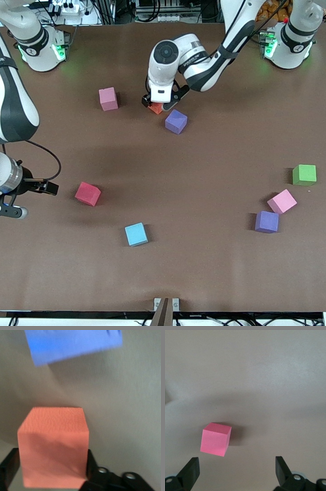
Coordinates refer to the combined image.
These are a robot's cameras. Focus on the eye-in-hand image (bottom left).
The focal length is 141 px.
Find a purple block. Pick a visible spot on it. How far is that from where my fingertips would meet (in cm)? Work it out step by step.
Where the fingertips would meet: pixel (51, 458), depth ≈ 16.4 cm
Purple block: pixel (74, 337), depth ≈ 8.6 cm
Forward = object depth - fingertip depth = 8.6 - 16.4 = -7.8 cm
Right of the fingertips ≈ 1.9 cm
Down from the fingertips ≈ -10.4 cm
Straight-line distance = sqrt(forward^2 + right^2 + down^2) = sqrt((-7.8)^2 + 1.9^2 + (-10.4)^2) = 13.1 cm
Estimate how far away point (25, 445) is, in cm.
11.7
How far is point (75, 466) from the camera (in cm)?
12.3
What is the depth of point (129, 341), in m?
0.14
